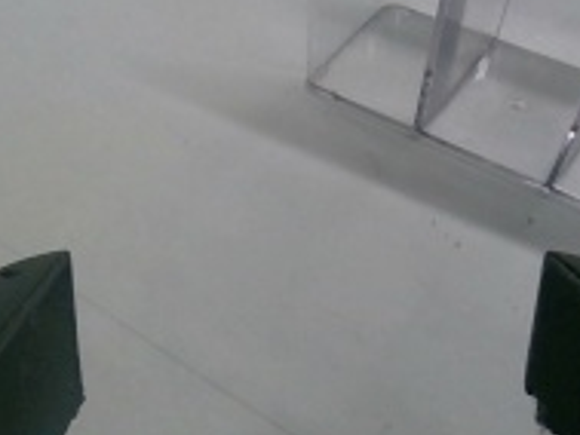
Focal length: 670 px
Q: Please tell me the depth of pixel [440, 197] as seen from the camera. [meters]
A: That's 0.20 m.
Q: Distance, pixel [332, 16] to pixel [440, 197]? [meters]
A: About 0.06 m, straight-line.
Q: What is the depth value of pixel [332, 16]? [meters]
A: Depth: 0.21 m.
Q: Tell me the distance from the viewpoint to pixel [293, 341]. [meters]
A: 0.16 m, roughly.
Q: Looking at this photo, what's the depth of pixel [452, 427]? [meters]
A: Somewhere near 0.15 m.
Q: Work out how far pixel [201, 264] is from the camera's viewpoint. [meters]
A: Close to 0.18 m.
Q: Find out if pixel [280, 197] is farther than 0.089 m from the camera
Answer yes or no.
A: yes
